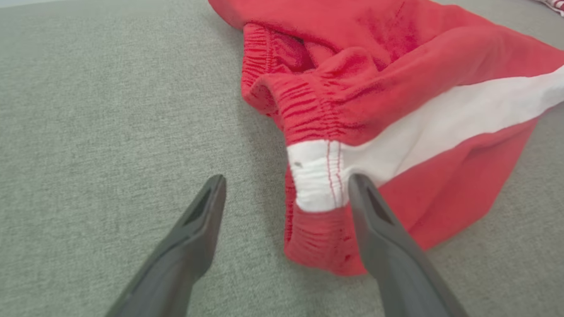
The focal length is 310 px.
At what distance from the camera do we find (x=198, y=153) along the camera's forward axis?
16.2 cm

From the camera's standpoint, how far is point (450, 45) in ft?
0.495

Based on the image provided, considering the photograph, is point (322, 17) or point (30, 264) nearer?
point (30, 264)

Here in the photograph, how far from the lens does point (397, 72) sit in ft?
0.423

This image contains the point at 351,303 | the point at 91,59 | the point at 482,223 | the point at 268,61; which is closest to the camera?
the point at 351,303

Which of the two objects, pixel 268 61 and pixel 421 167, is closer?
pixel 421 167

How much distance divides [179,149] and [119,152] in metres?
0.031

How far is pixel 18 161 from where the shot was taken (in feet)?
0.505

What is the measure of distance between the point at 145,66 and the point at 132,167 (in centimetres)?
8.9

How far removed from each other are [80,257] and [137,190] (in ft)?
0.119

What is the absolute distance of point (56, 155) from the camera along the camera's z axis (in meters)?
0.157

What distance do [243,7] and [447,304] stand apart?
0.199m

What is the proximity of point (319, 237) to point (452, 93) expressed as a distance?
4.80 inches

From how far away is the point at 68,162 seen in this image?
0.508 ft

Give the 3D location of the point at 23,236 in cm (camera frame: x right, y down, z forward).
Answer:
(-11.3, 3.4, 13.1)

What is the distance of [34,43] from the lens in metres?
0.233

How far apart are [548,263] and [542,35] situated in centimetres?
26.8

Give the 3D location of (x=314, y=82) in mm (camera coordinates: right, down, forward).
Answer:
(13, -30, 121)

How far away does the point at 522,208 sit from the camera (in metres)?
0.159

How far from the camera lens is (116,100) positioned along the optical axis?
0.185m

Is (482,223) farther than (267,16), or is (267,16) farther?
(267,16)

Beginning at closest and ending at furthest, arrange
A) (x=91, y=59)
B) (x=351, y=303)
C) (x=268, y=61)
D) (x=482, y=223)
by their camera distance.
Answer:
(x=351, y=303)
(x=482, y=223)
(x=268, y=61)
(x=91, y=59)

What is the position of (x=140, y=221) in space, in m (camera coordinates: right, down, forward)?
(-0.063, 0.029, 0.138)
